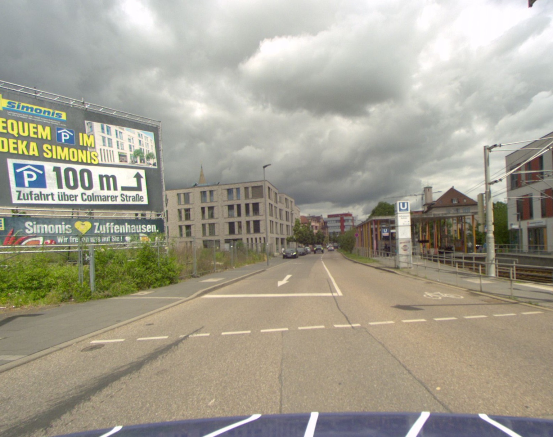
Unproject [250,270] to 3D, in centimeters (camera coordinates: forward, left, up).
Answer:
(2248, 167, -359)

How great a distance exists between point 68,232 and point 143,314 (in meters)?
7.16

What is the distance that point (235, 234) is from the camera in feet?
218

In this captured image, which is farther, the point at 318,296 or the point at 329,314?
the point at 318,296

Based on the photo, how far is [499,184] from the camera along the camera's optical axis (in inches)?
548

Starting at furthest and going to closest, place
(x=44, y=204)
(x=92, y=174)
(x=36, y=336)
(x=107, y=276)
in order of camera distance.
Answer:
(x=92, y=174)
(x=44, y=204)
(x=107, y=276)
(x=36, y=336)

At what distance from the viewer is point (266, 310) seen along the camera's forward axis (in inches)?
337

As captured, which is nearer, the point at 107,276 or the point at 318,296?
the point at 318,296

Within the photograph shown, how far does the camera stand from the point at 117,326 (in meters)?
7.41

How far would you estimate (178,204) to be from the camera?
71.5m

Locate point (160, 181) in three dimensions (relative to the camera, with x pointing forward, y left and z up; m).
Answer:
(16.36, 5.30, 1.64)

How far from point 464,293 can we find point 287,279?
8002 millimetres

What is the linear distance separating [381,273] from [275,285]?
8.90m

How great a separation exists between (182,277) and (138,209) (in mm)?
3601

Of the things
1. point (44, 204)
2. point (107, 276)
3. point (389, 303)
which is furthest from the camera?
point (44, 204)

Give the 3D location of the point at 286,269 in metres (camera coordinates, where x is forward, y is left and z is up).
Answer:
(23.25, -0.83, -3.66)

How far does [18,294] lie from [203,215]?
195 ft

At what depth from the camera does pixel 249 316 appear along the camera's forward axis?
314 inches

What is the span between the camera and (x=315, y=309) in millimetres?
8774

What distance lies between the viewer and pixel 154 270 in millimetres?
13081

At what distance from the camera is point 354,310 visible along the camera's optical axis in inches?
334

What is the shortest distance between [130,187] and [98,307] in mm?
6904

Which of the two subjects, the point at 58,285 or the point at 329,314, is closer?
the point at 329,314
